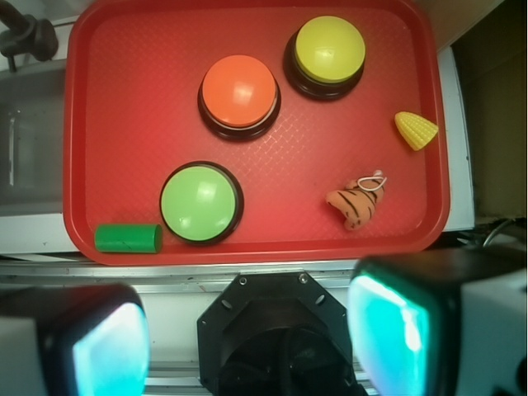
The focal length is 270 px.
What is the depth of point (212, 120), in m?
0.270
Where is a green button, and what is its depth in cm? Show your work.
Position in the image: (200, 201)
Opposite edges: (198, 166), (198, 241)
Apparent size = 241 - 166 = 75 px
Physical size: about 7.1 cm
Distance from the camera = focal length * physical size / apparent size = 270 * 7.1 / 75 = 25.6 cm
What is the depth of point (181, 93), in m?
0.293
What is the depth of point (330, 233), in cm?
28.9
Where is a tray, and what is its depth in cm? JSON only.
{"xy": [132, 107], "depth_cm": 29.2}
